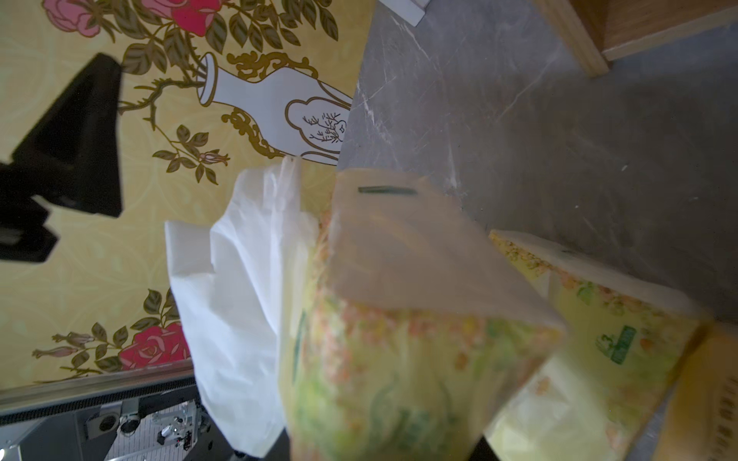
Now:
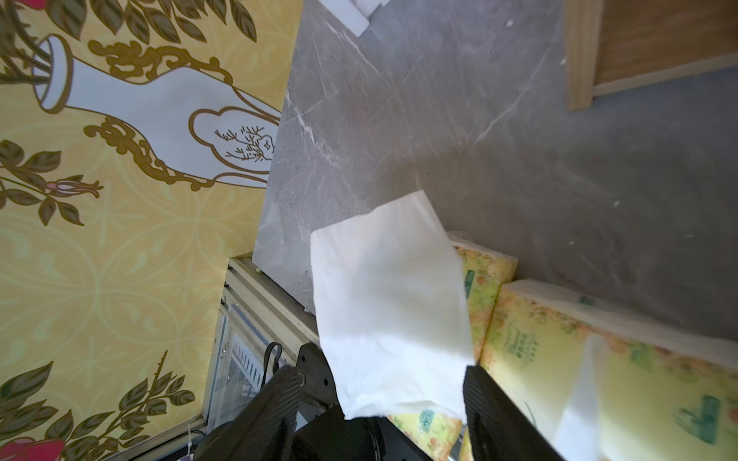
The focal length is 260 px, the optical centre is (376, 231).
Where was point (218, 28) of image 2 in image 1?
[309, 33]
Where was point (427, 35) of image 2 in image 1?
[471, 18]
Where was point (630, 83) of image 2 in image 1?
[640, 44]
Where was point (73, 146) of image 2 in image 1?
[215, 129]
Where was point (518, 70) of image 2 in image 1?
[547, 42]
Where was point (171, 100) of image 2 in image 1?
[274, 94]
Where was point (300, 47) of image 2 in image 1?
[370, 40]
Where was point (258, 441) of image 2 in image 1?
on the gripper
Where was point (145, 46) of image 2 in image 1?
[260, 54]
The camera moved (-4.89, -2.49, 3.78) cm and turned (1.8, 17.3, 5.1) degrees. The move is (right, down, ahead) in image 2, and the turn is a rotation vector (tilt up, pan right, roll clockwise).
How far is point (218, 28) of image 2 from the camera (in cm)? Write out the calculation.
Same point in image 1: (309, 33)
Lens distortion: small, but non-square pixels can throw off triangulation
Depth by eye ~ 32.6 cm
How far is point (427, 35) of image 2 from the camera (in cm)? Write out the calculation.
Same point in image 1: (471, 18)
Lens distortion: small, but non-square pixels can throw off triangulation
Depth by eye ~ 22.8 cm
